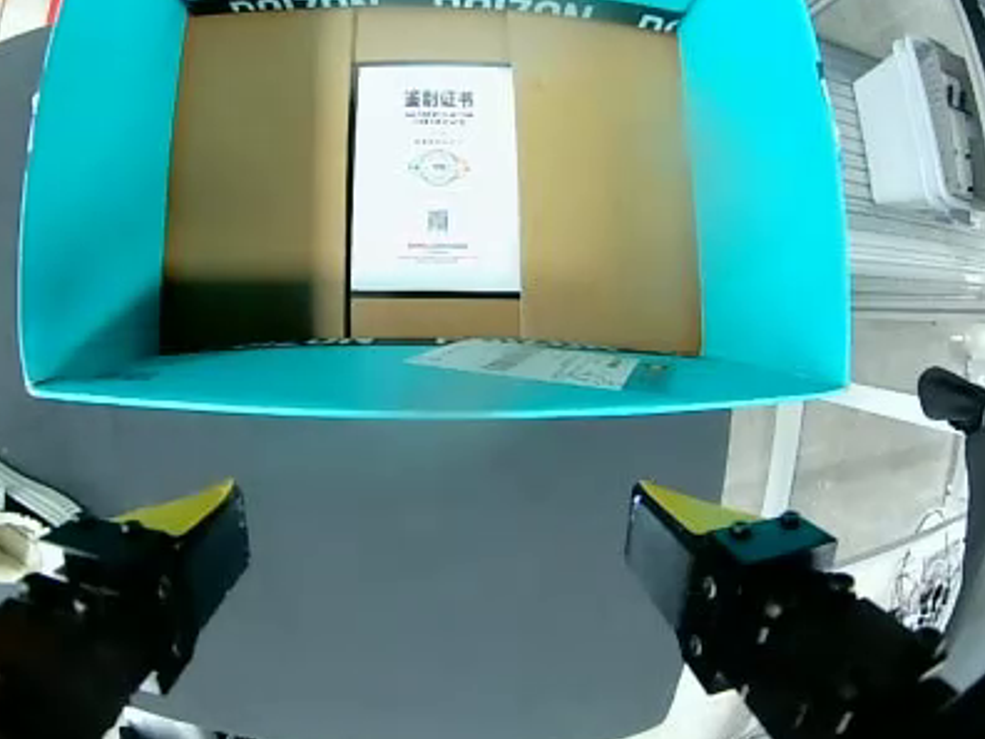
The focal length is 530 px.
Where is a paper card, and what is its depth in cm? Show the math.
Location: (434, 192)
Edges: (354, 179), (516, 179)
Size in pixels = 516 - 354 = 162 px
Actual size ≈ 11.0 cm
Depth = focal length * actual size / size in pixels = 530 * 11.0 / 162 = 36.0 cm
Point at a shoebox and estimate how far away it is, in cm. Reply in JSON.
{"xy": [307, 235], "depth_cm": 34.6}
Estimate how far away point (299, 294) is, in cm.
34.6
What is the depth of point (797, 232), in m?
0.235
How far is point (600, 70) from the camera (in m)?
0.343
